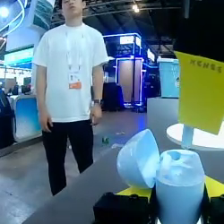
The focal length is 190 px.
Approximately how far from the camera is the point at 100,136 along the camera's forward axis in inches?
130.37

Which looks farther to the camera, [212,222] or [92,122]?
[92,122]

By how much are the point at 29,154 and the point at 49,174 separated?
157.0 cm

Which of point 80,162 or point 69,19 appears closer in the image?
point 69,19

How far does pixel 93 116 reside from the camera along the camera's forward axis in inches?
48.46

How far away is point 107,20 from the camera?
6429 millimetres

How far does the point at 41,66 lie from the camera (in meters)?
1.12

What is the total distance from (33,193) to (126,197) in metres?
1.80

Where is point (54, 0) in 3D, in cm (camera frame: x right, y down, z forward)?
(-132.7, -208.5, 316.0)

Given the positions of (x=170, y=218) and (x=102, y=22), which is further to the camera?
(x=102, y=22)

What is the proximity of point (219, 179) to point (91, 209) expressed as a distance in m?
0.30

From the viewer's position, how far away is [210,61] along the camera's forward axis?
5.8 centimetres

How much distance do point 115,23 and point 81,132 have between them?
20.064 ft

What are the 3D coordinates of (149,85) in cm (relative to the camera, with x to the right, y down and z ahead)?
(108.1, -77.7, 543.5)

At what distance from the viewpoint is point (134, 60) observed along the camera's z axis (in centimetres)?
550.5

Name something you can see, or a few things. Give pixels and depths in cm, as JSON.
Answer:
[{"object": "light-blue earbud case", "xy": [179, 187], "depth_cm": 8.3}]

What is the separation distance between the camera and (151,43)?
6.08 m

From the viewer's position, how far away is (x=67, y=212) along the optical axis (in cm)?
30.5
